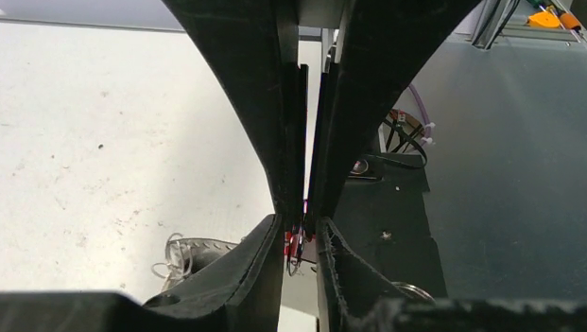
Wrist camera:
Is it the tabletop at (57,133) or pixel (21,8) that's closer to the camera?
The tabletop at (57,133).
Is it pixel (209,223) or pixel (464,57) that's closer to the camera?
Pixel (209,223).
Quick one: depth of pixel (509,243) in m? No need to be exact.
0.46 m.
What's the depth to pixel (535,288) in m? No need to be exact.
0.42 m.
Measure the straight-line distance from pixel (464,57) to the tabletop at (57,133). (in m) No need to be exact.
0.66 m.
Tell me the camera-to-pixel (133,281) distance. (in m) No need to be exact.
0.42 m.
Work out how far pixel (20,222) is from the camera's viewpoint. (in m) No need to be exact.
0.46 m.
